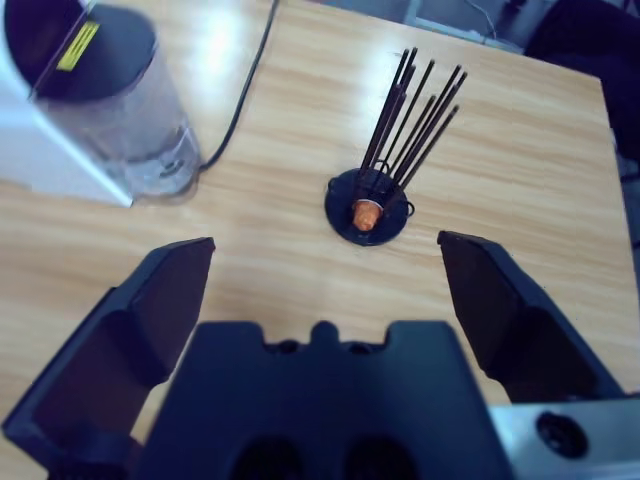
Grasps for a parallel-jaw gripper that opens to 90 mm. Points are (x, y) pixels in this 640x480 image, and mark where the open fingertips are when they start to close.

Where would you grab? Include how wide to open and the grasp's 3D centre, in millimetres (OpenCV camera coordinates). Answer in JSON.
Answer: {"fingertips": [[376, 86], [465, 112]], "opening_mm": 74, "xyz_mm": [74, -121, 232]}

